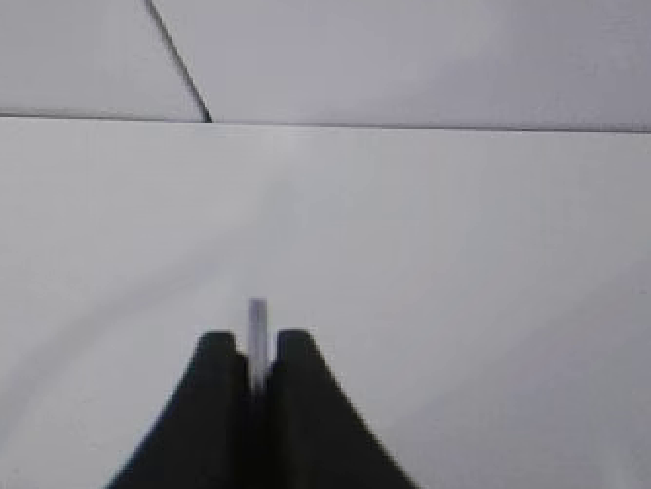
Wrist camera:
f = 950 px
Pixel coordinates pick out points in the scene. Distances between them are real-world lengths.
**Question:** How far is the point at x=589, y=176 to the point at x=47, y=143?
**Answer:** 9.1 in

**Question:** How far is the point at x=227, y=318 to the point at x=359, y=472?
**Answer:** 10.9 in

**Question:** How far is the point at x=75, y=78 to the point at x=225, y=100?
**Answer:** 2.6 in

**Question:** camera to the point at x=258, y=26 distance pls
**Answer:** 13.5 in

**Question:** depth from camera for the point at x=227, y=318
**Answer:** 14.2 in

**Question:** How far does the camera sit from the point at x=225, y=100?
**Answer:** 15.5 in

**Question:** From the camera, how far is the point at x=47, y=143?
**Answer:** 16.6 in

